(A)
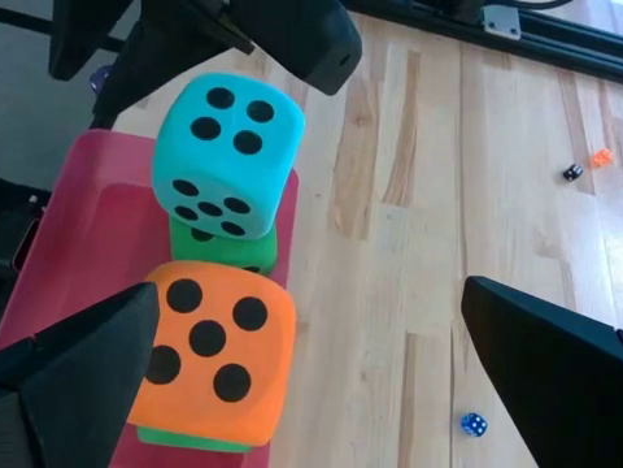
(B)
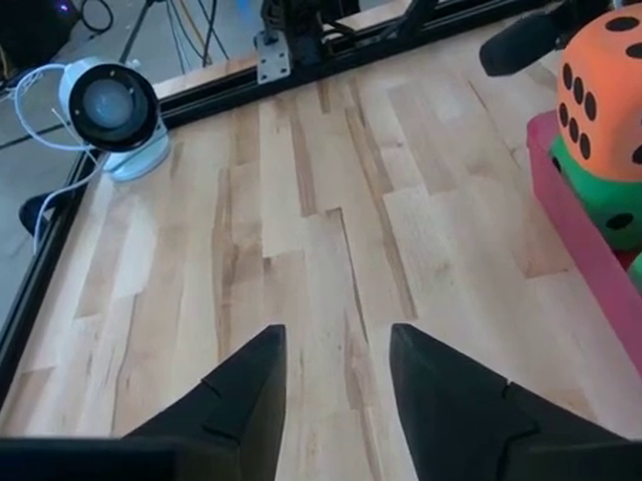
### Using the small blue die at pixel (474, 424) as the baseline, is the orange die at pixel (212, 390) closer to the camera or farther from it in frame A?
closer

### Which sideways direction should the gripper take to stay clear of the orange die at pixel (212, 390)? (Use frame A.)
right

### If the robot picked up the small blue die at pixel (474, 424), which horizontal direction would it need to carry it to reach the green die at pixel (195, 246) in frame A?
left

